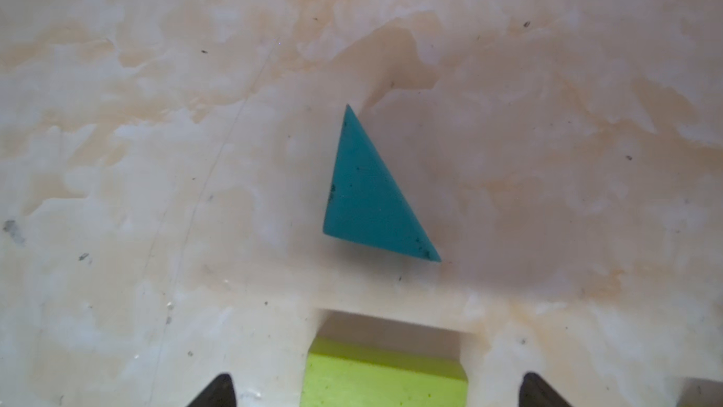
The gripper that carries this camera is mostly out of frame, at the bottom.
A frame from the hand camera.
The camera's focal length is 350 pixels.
> In camera terms, does the TCP go up or down to point at the loose lime brick?
Down, in its own frame.
> Teleop check — nudging the hand 0.03 meters forward, would it still be short of the teal wedge?
yes
> How far should the fingers shift up or down, in the wrist frame, to be in line with the teal wedge?
Jog 0.038 meters up.
> how much further does the gripper need to advance to be level with the loose lime brick
About 0.022 meters.
